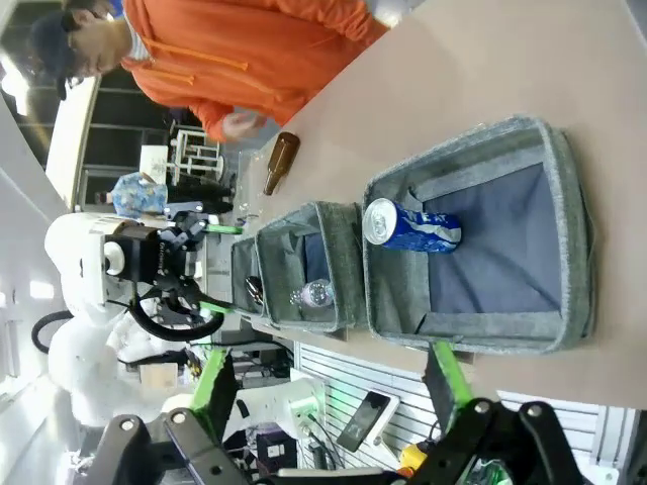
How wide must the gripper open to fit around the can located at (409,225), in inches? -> Somewhere near 1.8 inches.
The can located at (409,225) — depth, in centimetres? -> The can located at (409,225) sits about 39.3 centimetres away.
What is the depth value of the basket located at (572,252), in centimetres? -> About 26.0 centimetres from the camera.
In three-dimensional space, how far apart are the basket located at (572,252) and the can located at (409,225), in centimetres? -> Somewhere around 18.0 centimetres.
